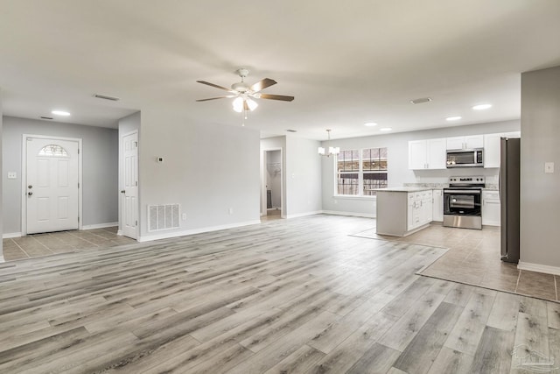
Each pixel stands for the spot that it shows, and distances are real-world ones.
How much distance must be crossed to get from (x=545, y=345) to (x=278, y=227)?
544cm

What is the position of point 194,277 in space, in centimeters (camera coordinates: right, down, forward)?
(-103, 109, 352)

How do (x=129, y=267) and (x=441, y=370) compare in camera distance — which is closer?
(x=441, y=370)

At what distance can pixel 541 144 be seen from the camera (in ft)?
11.8

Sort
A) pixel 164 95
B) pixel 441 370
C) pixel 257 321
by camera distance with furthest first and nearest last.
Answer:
pixel 164 95
pixel 257 321
pixel 441 370

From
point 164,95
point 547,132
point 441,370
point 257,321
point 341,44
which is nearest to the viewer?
point 441,370

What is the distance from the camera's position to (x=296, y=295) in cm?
294

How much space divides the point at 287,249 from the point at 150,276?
85.1 inches

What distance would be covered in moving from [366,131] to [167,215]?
5686mm

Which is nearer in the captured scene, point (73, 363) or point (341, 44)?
point (73, 363)

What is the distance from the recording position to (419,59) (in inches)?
128

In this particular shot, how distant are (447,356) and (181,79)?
3.97 metres

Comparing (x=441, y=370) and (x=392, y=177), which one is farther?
(x=392, y=177)

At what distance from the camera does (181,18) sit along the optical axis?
2416 millimetres

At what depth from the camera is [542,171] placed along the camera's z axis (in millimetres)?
3598

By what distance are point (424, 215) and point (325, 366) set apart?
589 cm

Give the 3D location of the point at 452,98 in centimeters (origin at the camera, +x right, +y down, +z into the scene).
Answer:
(286, -146, 483)

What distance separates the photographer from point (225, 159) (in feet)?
22.9

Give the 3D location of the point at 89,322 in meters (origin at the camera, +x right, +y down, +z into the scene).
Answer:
(-1.58, 1.12, 2.42)

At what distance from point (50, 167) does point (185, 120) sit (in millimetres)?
3382

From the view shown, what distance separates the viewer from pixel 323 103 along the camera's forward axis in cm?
512

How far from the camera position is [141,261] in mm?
4207

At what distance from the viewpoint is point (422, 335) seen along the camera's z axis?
7.14ft
